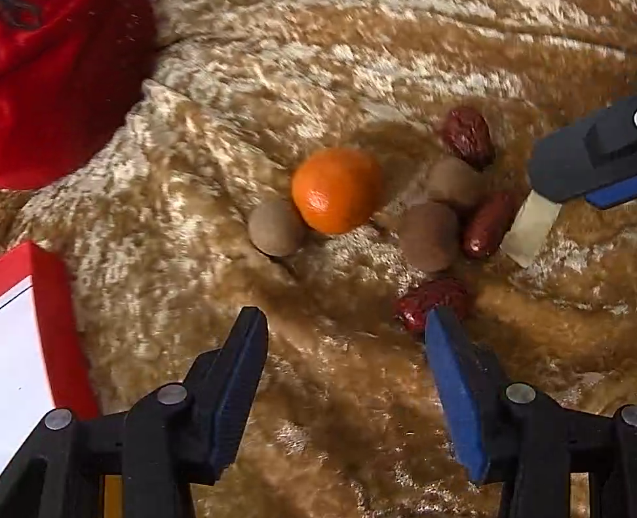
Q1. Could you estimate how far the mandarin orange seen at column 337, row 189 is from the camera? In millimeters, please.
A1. ~146 millimeters

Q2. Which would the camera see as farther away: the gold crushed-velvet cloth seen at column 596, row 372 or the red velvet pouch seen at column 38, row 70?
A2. the red velvet pouch

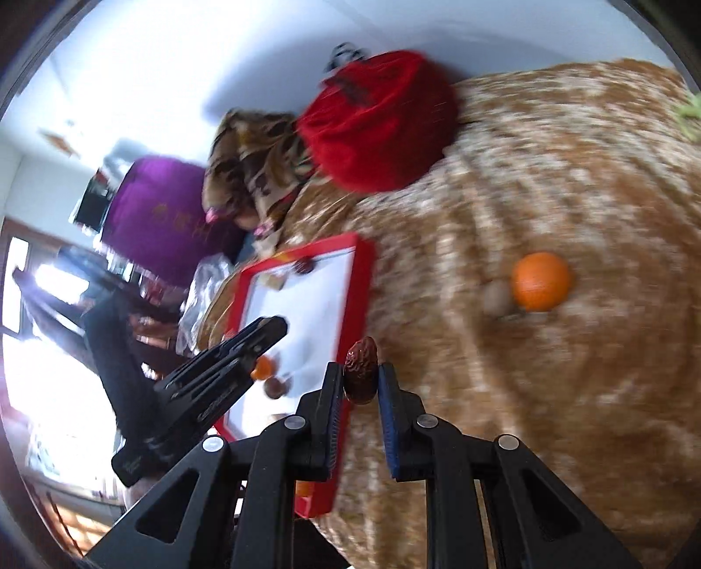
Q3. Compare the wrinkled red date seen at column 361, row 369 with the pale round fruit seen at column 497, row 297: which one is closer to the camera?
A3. the wrinkled red date

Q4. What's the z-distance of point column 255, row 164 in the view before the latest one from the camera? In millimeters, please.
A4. ~174 millimeters

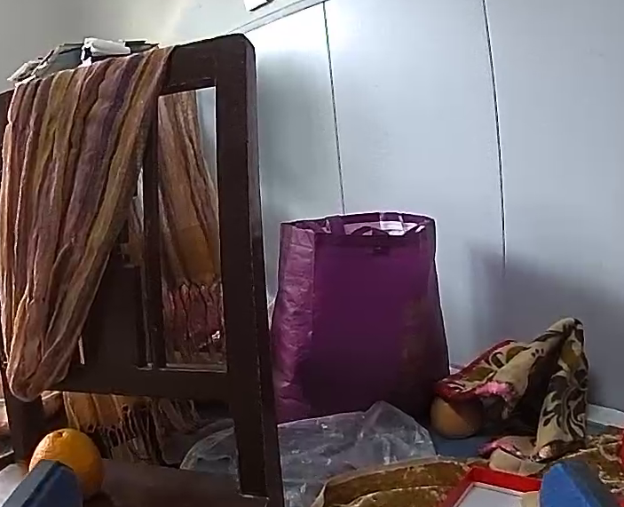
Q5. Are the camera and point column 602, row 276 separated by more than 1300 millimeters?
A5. no

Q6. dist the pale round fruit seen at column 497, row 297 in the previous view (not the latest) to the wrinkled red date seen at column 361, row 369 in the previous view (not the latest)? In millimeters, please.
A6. ~94 millimeters

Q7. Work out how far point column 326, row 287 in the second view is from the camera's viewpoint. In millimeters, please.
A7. ~278 millimeters

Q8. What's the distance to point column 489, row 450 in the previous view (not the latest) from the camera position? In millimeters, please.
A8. ~62 millimeters

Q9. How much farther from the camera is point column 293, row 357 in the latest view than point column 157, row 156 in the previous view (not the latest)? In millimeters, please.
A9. 327 millimeters

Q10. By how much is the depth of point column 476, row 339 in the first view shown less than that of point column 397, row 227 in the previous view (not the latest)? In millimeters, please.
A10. 91 millimeters

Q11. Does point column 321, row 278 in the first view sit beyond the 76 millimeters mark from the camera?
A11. yes

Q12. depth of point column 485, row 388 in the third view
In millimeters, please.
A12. ~664 millimeters

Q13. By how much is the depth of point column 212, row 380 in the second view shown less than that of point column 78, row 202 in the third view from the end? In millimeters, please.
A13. 45 millimeters

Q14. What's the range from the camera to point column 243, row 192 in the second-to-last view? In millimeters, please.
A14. ~378 millimeters

